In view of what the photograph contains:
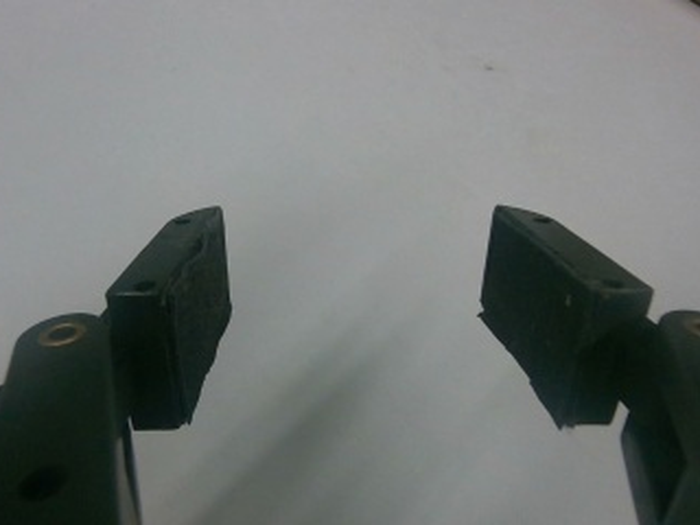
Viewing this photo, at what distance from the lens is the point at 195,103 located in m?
0.185

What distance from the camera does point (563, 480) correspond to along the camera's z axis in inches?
5.39

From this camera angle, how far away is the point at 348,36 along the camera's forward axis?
21.8 cm

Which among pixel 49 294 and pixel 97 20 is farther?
pixel 97 20

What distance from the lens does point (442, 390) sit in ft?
0.473

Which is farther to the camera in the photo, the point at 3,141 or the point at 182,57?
the point at 182,57

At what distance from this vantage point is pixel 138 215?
6.21 inches

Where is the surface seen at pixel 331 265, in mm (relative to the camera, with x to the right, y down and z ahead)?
(-6, 1, 159)

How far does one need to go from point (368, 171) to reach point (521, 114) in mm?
78

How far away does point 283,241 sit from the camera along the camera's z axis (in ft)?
0.528

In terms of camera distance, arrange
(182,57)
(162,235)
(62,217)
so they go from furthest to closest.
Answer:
(182,57) > (62,217) > (162,235)

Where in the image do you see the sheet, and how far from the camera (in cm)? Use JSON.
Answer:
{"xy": [302, 108], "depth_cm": 19.2}

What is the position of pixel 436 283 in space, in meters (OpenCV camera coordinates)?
(0.029, 0.007, 0.162)

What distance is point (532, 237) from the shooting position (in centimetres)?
9.2

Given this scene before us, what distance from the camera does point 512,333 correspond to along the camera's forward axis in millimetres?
97

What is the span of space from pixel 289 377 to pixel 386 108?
12.0 centimetres

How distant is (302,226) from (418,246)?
1.62 inches

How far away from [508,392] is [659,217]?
0.103 m
